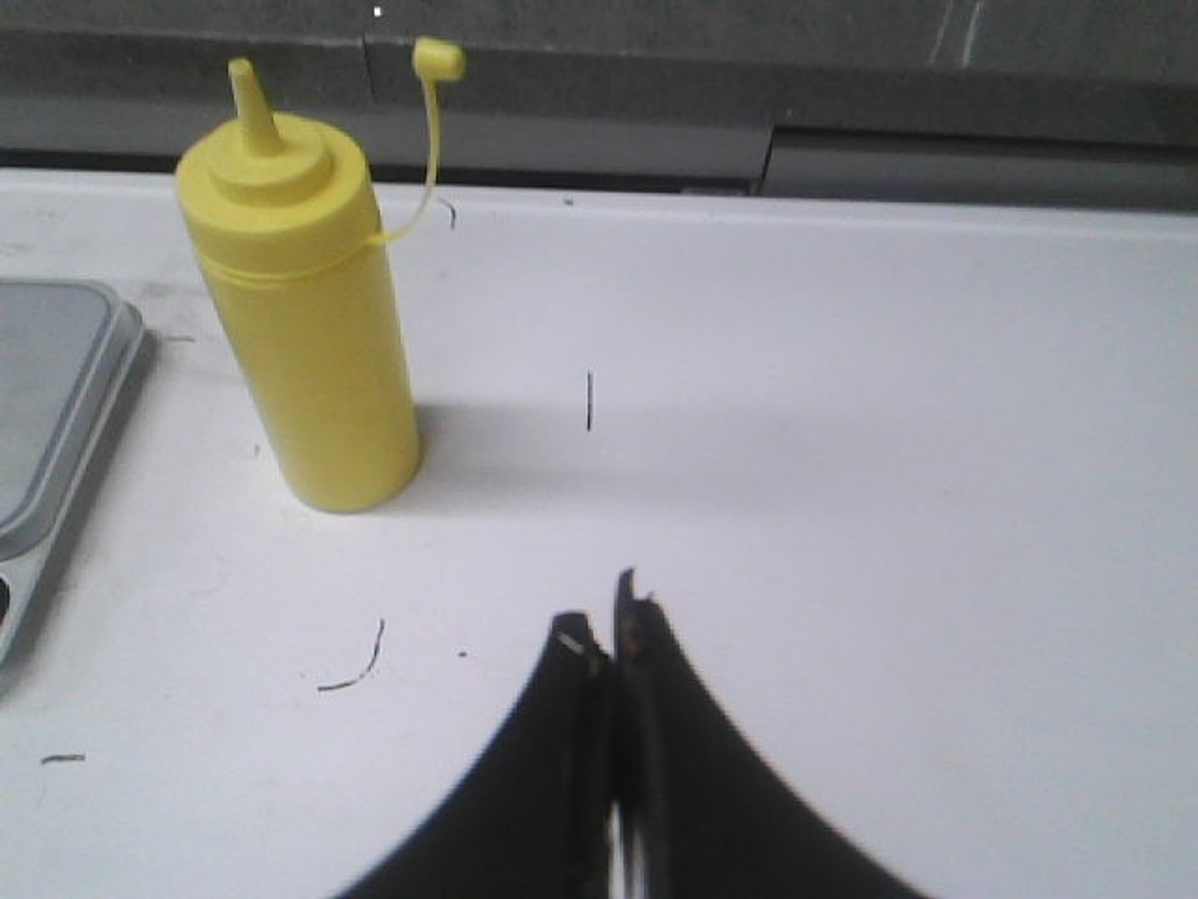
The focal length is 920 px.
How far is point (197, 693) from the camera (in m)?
0.355
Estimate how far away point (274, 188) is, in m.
0.281
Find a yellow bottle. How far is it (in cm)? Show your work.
Location: (276, 195)
Edge pixels: (219, 316), (385, 251)
Span in pixels = sqrt((385 - 219)^2 + (316 - 251)^2) = 178 px
True span: about 6.0 cm
Depth = focal length * true span / span in pixels = 920 * 6.0 / 178 = 31.0 cm
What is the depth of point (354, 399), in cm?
35.1
